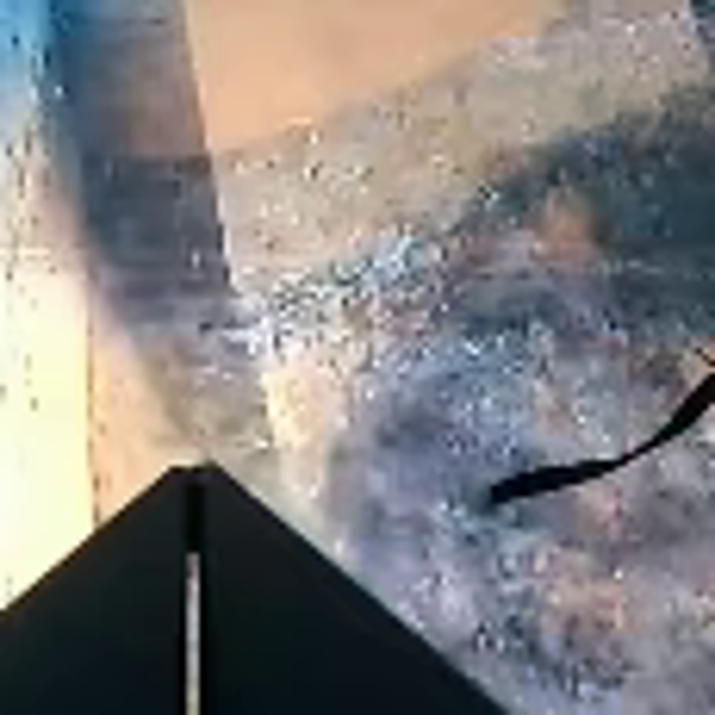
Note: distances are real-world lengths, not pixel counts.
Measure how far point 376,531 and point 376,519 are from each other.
0.4 centimeters
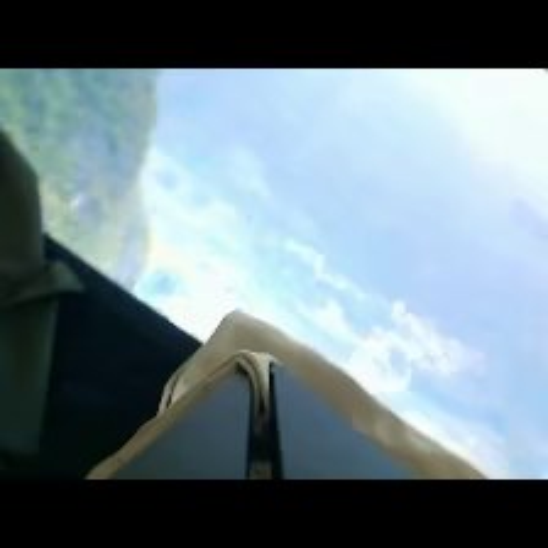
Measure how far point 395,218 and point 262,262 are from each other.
10.0 centimeters
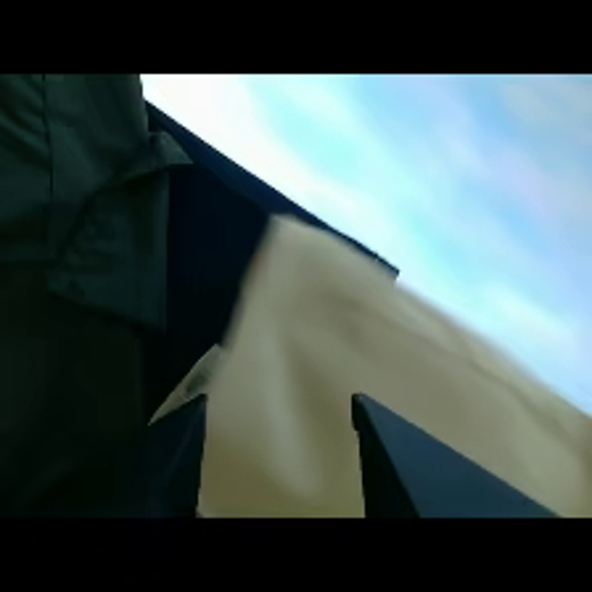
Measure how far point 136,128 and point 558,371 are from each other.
25.3 centimeters
